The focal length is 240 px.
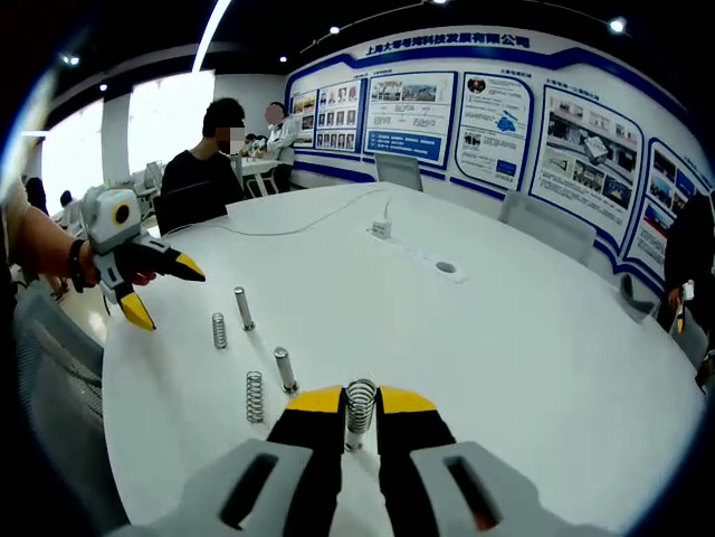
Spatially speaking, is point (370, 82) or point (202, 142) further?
point (370, 82)

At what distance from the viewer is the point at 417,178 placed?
1.676m

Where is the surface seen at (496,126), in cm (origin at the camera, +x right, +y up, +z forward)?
(116.6, 129.0, 149.2)

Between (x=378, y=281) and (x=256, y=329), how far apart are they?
7.92 inches

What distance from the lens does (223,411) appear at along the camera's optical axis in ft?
0.546

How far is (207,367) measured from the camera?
0.664 ft

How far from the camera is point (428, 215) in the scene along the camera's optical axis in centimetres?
73.0

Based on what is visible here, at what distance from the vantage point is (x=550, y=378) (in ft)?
0.702

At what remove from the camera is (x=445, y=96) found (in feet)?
5.564

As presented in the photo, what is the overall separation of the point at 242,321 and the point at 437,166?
2.369 meters

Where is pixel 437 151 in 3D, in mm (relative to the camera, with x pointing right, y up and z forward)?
(755, 1245, 2043)

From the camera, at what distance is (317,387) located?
0.209m

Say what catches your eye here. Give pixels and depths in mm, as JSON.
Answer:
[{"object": "held spring", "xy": [359, 406], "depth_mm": 113}]

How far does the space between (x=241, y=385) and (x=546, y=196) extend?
7.113ft

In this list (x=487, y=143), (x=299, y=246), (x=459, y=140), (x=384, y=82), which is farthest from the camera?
(x=384, y=82)

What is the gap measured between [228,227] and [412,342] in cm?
52.4

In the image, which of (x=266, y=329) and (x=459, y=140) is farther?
(x=459, y=140)

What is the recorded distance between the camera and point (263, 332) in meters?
0.260
